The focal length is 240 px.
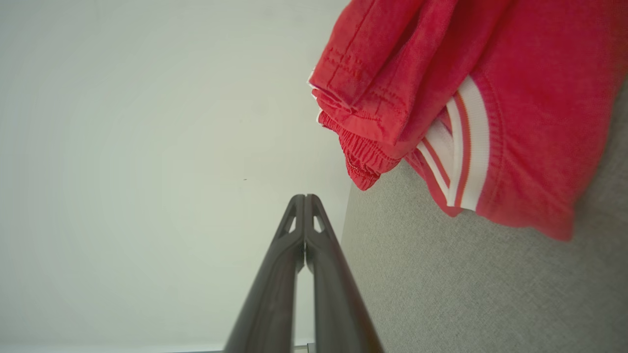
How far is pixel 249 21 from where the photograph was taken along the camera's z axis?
0.462 metres

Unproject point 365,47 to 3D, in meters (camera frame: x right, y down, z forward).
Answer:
(0.024, -0.058, 0.108)

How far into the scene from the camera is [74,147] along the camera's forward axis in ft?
1.772

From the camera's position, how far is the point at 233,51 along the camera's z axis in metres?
0.486

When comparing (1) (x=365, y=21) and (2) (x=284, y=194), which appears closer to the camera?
(1) (x=365, y=21)

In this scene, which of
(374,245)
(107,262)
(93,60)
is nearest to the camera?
(374,245)

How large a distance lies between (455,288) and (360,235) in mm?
210

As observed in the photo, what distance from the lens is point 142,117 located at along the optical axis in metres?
0.529

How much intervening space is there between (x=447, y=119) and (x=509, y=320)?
118 mm

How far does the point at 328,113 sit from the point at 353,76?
3.43 inches

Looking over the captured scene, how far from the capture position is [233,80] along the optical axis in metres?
0.514

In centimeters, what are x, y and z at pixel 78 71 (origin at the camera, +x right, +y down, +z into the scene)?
(-47.7, -21.4, 46.9)

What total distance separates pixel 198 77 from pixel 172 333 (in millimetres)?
991

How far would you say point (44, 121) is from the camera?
50.0cm

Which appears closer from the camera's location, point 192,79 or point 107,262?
point 192,79

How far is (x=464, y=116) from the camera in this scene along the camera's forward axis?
0.120 m

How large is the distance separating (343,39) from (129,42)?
0.546 m

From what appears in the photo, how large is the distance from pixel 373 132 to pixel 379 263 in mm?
208

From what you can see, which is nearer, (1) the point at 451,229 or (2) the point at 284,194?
(1) the point at 451,229

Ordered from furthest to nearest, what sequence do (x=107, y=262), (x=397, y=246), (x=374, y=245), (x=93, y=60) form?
(x=107, y=262), (x=93, y=60), (x=374, y=245), (x=397, y=246)

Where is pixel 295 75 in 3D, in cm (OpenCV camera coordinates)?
(-3.5, -21.8, 51.7)

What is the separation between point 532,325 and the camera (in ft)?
0.384

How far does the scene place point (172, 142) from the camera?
0.564 meters
